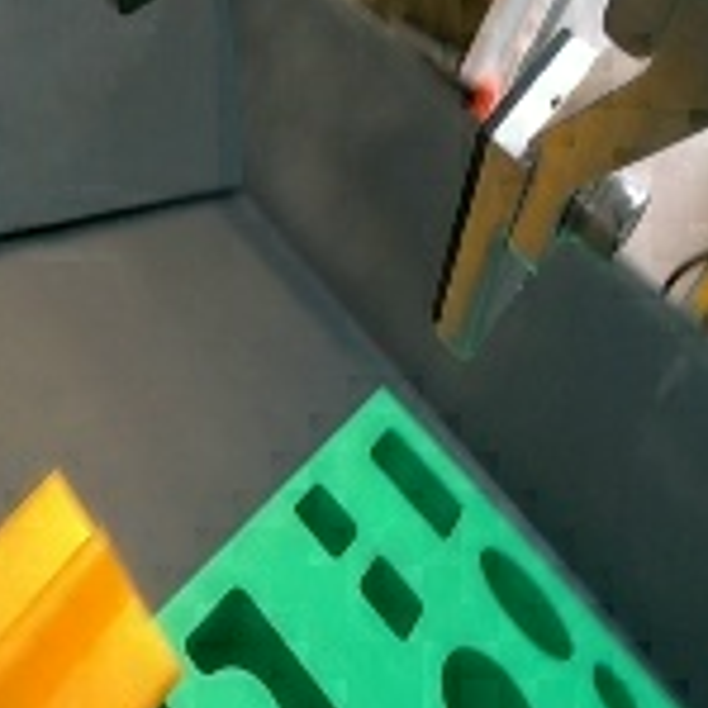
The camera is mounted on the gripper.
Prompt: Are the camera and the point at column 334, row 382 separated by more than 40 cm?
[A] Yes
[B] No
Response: A

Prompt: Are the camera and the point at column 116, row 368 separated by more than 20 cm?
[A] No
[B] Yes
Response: B

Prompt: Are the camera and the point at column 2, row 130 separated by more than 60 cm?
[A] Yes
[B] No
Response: B

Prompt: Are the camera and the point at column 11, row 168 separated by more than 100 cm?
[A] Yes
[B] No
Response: B

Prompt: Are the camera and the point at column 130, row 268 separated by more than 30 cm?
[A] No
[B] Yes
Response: B

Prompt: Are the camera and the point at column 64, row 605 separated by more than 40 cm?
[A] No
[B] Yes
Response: A

